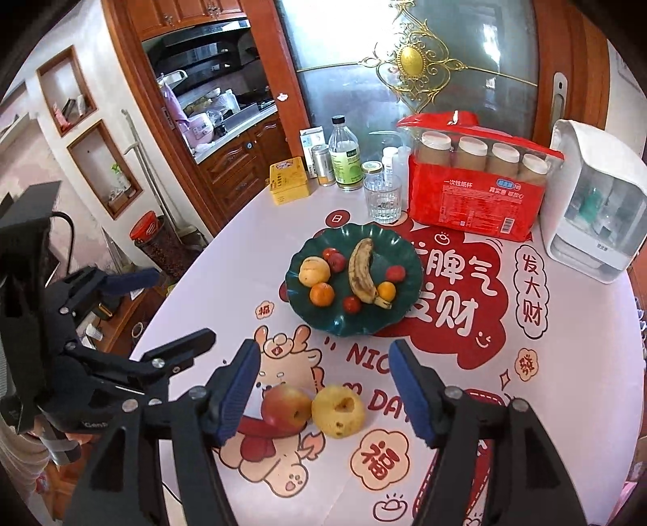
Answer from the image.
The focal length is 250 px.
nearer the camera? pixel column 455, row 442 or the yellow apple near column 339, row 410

Pixel column 455, row 442

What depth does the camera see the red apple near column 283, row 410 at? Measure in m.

About 0.273 m

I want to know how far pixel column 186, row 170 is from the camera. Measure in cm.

About 103.6 cm

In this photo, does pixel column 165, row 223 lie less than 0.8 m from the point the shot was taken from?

No

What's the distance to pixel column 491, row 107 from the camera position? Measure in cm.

About 35.4 cm

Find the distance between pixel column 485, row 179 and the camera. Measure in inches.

About 13.4 in

